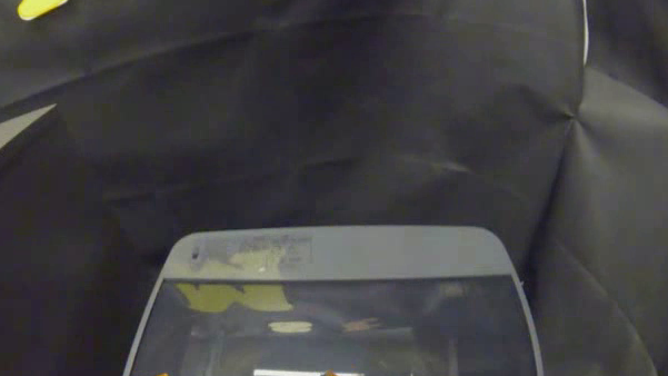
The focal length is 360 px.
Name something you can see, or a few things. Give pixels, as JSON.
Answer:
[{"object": "washing machine", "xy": [337, 362]}]

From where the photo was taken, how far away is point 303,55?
1.932 feet

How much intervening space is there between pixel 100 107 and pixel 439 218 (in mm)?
769

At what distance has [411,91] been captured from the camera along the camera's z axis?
0.654m

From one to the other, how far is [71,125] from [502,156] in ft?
2.886

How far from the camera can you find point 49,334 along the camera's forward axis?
0.206 metres

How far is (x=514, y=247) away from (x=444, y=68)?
18.86 inches

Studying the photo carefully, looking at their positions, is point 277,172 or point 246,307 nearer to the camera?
point 246,307

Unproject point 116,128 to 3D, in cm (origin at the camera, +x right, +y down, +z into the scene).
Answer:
(-42.2, -15.4, 61.4)

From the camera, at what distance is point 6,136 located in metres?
0.202

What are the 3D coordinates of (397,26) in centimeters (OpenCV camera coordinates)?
(12.7, -33.0, 56.7)

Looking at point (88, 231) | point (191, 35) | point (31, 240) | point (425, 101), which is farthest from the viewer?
point (425, 101)

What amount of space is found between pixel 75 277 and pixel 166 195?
0.521 m

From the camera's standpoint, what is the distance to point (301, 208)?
0.840 meters

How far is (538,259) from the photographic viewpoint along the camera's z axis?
0.681 meters

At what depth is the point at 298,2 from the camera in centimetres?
51.9

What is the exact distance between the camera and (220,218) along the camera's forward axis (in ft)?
2.734

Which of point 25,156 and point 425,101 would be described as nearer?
point 25,156
